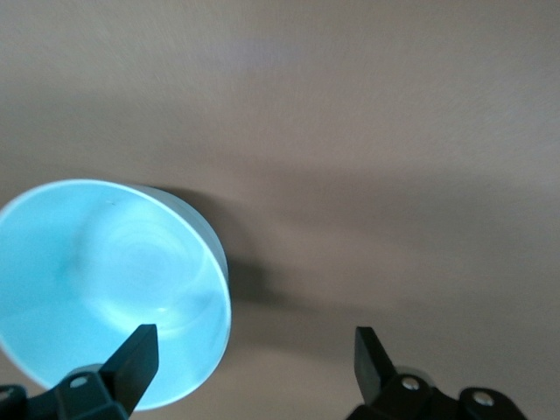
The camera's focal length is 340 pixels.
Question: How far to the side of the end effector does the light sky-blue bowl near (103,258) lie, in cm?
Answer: 9.1 centimetres left

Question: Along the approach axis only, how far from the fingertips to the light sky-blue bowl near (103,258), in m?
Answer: 0.034 metres

